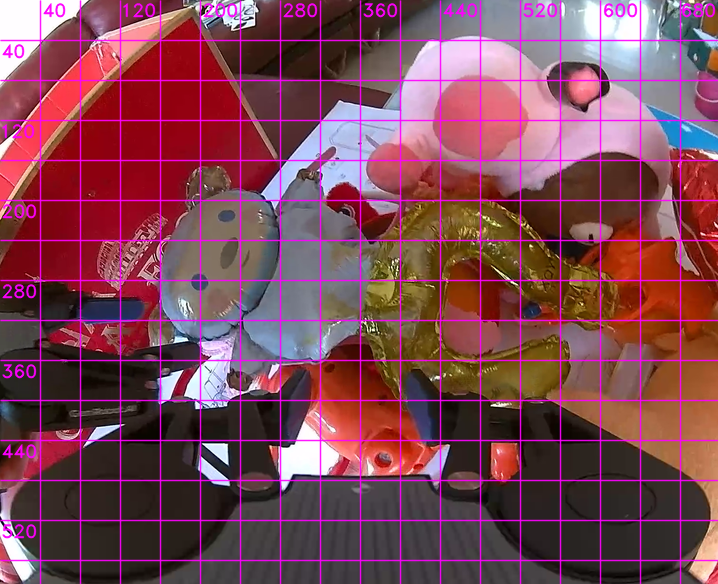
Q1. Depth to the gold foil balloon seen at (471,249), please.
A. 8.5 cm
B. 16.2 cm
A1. B

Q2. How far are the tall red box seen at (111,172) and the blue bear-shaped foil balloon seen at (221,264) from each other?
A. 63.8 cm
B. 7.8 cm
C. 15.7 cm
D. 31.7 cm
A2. C

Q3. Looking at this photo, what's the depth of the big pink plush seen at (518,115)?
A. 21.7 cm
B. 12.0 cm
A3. B

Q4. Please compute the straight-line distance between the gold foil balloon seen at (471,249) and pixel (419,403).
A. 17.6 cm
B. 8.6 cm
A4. B

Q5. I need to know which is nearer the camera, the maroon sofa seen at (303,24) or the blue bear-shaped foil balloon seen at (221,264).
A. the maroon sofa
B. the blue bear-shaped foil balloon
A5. B

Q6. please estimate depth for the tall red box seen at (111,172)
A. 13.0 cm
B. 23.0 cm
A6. B

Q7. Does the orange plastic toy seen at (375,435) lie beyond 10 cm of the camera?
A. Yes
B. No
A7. A

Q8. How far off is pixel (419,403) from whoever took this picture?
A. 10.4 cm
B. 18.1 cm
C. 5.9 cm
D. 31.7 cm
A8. A

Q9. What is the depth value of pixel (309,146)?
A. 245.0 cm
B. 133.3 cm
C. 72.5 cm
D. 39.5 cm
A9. D

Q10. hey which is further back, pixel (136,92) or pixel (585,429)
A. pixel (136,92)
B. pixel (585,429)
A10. A

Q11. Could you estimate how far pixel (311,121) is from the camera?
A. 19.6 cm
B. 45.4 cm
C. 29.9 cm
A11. B

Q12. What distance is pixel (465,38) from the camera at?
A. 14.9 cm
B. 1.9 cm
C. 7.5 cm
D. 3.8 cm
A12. A

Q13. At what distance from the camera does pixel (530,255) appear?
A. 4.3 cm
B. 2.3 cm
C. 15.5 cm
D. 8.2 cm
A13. C

